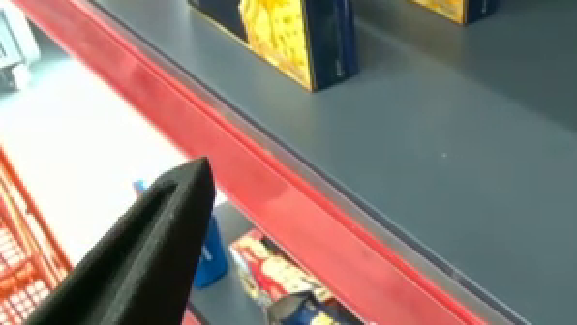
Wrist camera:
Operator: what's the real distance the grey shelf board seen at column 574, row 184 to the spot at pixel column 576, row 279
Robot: Approx. 63 millimeters.
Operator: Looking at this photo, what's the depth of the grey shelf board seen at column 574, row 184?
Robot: Approx. 313 millimeters.
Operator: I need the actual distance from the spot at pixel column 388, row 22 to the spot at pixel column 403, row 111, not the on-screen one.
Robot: Approx. 104 millimeters.
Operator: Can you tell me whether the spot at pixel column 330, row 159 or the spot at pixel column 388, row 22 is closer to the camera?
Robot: The spot at pixel column 330, row 159.
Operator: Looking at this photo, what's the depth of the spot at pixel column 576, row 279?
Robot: Approx. 270 millimeters.
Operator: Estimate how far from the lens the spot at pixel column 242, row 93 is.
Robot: Approx. 417 millimeters.
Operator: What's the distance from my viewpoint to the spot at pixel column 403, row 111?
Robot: Approx. 381 millimeters.
